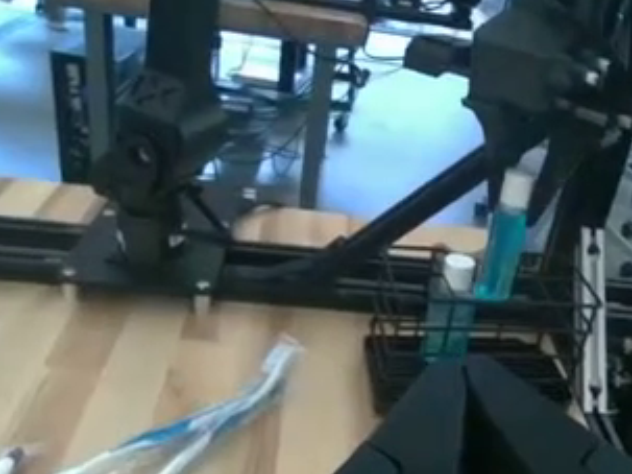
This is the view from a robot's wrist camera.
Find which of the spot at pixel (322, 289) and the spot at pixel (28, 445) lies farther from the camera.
spot at pixel (322, 289)
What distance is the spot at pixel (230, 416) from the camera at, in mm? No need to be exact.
463
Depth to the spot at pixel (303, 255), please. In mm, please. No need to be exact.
641
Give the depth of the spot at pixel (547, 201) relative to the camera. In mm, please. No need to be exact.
426
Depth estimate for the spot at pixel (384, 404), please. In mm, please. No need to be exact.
492
